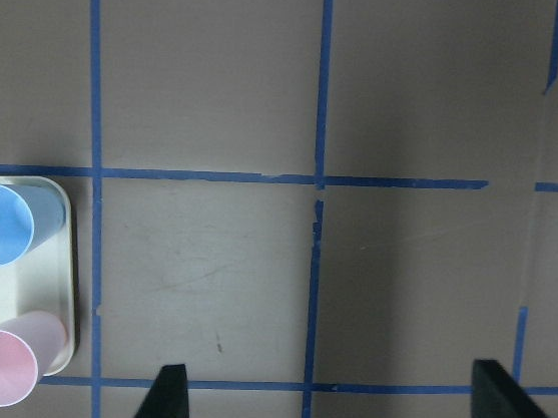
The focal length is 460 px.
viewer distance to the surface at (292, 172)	50 centimetres
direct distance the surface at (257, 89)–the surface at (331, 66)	8 centimetres
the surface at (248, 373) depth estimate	54 centimetres
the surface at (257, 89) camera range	49 centimetres
